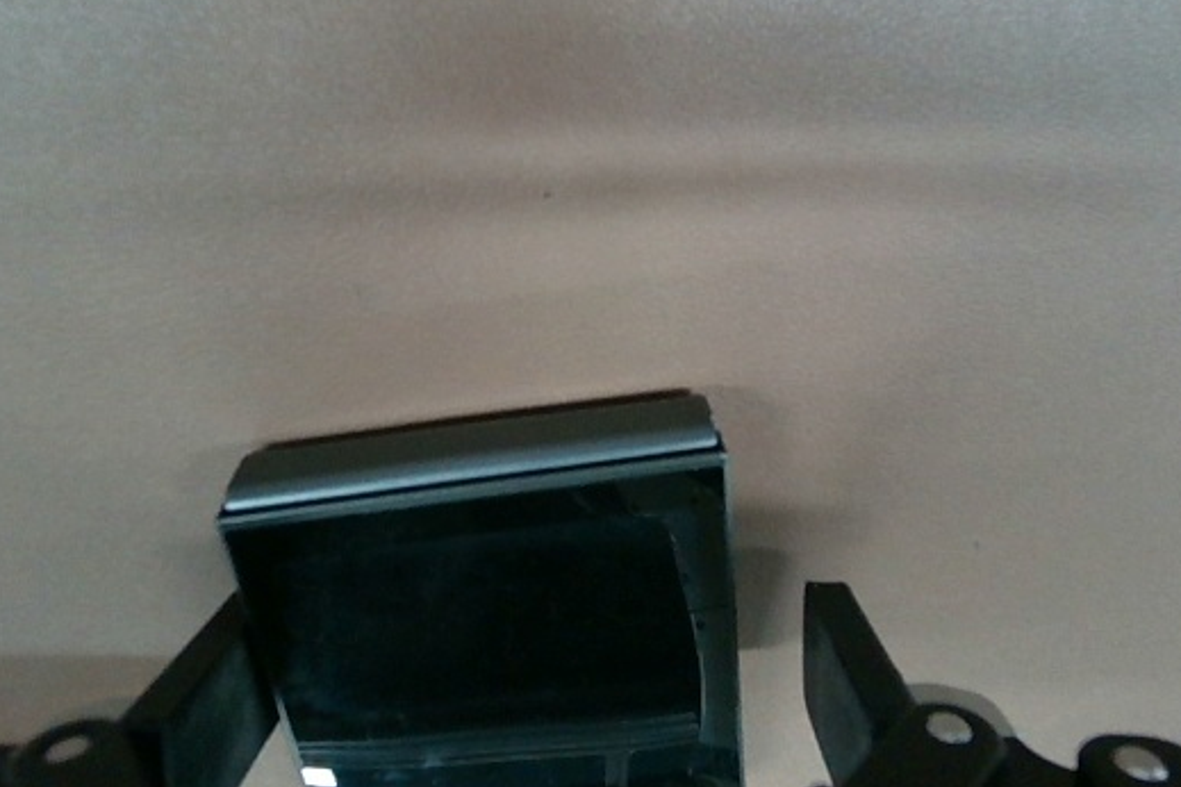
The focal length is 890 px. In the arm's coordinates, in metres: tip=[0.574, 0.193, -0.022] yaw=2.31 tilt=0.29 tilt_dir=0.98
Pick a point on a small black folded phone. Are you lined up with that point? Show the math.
Small black folded phone: pixel (485, 612)
Spot straight below the gripper: (548, 602)
Offset right in the picture: about -0.010 m
Offset up in the picture: about 0.022 m
Picture right, in the arm's axes = (cos(yaw), sin(yaw)) = (cos(2.31), sin(2.31)) = (-0.674, 0.739)
Picture up, in the arm's axes = (-sin(yaw), cos(yaw)) = (-0.739, -0.674)
Move = offset right * picture right + offset up * picture up = -0.010 * (-0.674, 0.739) + 0.022 * (-0.739, -0.674) = (-0.010, -0.022) m
Target = tip + move = (0.574, 0.193) + (-0.010, -0.022) = (0.564, 0.171) m
Distance to move = sqrt((-0.010)^2 + (-0.022)^2) = 0.024 m
Lined up (within 0.02 m)? 0.024 >= 0.02, so no
